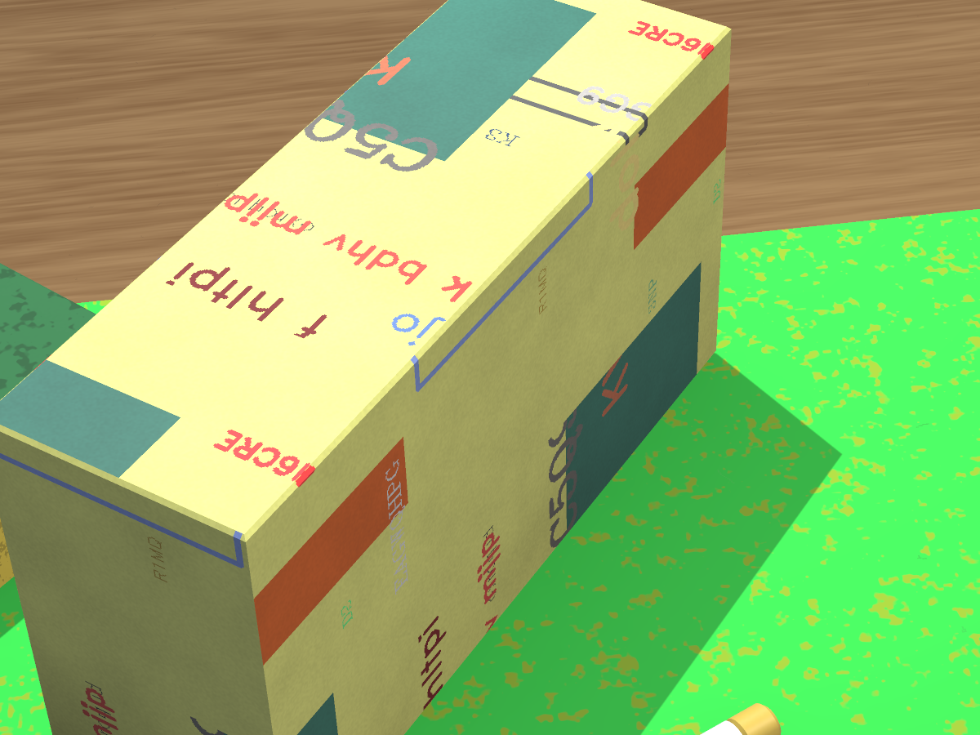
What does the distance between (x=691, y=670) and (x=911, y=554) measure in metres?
0.060

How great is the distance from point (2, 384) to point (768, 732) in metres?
0.179

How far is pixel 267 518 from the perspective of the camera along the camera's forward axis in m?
0.395

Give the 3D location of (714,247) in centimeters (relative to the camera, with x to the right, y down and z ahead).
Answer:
(5.2, -2.8, 53.8)

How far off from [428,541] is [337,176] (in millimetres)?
75

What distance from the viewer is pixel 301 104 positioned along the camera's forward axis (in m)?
2.264

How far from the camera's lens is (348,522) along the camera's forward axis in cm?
42.2

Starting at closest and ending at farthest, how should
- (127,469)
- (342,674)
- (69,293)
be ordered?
(127,469)
(342,674)
(69,293)

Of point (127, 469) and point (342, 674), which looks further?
point (342, 674)

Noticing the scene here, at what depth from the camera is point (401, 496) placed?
438 mm

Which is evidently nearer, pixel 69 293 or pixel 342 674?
pixel 342 674

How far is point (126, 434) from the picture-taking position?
1.347 ft

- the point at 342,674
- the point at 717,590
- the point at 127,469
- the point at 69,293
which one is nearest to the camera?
the point at 127,469

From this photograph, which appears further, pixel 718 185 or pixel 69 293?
pixel 69 293

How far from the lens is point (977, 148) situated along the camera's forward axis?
85.85 inches

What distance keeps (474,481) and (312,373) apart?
0.186 feet

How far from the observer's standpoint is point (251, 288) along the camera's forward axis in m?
0.439

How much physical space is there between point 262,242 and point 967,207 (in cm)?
173.7

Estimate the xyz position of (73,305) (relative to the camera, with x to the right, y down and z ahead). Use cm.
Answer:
(-9.3, -1.4, 52.1)

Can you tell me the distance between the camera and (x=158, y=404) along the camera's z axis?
0.416m

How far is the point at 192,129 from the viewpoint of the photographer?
2.239 metres

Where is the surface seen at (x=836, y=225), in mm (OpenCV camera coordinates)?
(89, -36, 598)

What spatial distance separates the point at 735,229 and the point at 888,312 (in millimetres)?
1538
